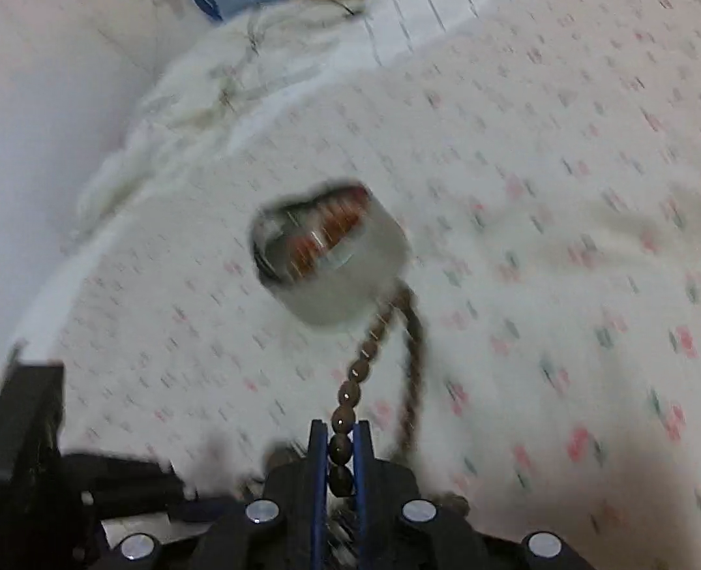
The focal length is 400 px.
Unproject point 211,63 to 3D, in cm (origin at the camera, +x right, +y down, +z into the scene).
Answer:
(-33.2, -55.7, 84.0)

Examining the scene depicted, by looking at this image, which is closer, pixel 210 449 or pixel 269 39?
pixel 210 449

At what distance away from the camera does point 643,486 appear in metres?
0.10

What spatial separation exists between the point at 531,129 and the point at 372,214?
14.1 centimetres

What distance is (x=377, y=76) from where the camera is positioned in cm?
50.9

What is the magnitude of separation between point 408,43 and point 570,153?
1.339ft

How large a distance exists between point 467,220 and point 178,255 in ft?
1.47

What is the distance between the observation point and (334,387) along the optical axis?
0.801 feet

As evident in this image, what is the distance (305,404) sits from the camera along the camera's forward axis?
0.25m

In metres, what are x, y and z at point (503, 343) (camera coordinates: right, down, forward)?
(0.075, 0.027, 0.184)

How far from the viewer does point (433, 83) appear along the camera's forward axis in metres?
0.38

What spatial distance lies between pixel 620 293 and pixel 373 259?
15.1cm

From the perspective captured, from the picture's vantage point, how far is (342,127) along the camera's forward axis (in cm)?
46.8

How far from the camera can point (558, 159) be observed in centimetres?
22.7

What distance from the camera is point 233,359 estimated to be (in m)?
0.33

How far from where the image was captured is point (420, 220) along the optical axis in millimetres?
284

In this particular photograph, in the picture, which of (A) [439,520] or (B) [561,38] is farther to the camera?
(B) [561,38]

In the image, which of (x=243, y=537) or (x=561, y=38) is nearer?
(x=243, y=537)

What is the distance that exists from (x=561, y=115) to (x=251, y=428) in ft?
1.07

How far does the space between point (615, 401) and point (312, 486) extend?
0.12 m

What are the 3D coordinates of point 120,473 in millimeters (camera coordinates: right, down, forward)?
(-137, 107, 190)

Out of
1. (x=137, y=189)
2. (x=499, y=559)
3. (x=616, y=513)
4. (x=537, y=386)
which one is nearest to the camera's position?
(x=499, y=559)

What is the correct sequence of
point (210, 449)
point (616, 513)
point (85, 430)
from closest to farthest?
point (616, 513) < point (210, 449) < point (85, 430)
